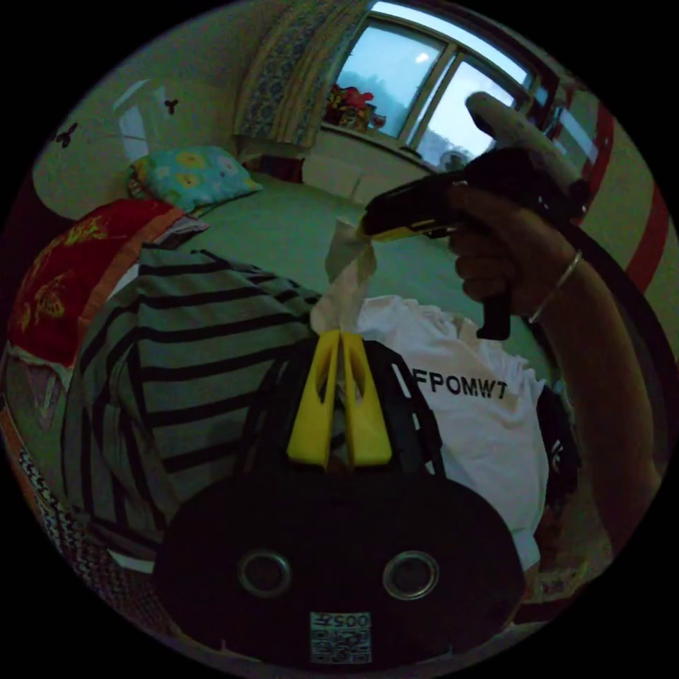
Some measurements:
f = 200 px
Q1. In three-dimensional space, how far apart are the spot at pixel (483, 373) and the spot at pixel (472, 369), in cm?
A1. It comes to 5 cm.

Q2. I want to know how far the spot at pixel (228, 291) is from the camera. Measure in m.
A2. Somewhere near 0.28 m.

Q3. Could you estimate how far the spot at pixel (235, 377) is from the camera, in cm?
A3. The camera is 25 cm from the spot at pixel (235, 377).

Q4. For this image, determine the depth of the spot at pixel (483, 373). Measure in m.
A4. 0.62 m or so.

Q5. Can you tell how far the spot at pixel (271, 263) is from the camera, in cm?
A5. Close to 66 cm.

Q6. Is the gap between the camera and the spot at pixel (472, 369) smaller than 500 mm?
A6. no

